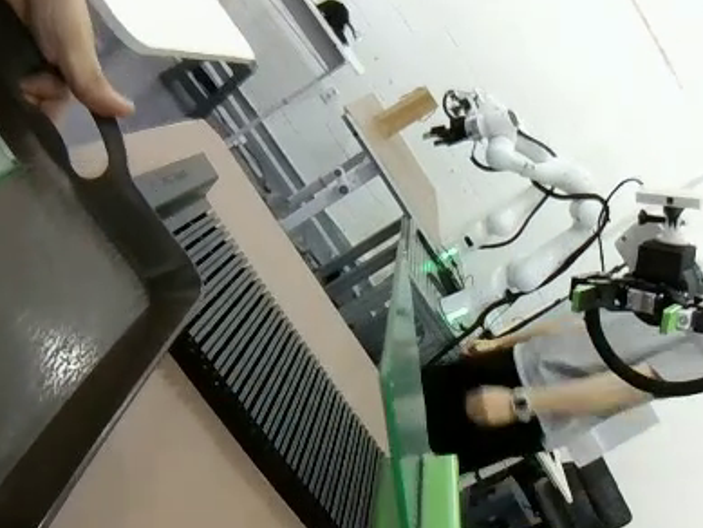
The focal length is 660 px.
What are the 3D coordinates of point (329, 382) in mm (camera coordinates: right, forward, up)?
(-22, 664, -121)

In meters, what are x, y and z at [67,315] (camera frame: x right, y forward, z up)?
(-0.175, 0.379, -0.030)

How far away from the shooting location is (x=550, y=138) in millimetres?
3799

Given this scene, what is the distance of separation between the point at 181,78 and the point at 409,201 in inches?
71.45

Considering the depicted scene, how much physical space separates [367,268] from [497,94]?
163.5 centimetres

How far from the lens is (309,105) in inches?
146.72

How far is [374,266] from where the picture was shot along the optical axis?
9.007ft

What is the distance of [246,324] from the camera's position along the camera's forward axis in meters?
0.572

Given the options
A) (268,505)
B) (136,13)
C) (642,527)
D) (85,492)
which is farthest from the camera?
(642,527)

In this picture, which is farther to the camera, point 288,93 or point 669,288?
point 288,93

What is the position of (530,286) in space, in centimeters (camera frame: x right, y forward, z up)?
(66.0, 236.1, -7.8)

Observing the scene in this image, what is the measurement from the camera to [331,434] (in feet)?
1.974

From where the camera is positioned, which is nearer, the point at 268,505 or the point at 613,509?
the point at 268,505

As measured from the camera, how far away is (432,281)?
8.442ft

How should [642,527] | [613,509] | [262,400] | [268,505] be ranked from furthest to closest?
1. [642,527]
2. [613,509]
3. [262,400]
4. [268,505]

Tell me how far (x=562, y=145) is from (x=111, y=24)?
3461mm

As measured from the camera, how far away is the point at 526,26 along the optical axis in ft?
11.807

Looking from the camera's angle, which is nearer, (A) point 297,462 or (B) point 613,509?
(A) point 297,462

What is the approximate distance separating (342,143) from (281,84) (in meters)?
0.500

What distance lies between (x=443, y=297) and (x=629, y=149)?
197.8 cm

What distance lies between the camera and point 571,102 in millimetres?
3716

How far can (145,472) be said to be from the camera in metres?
0.377

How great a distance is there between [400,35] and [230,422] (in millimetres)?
3538
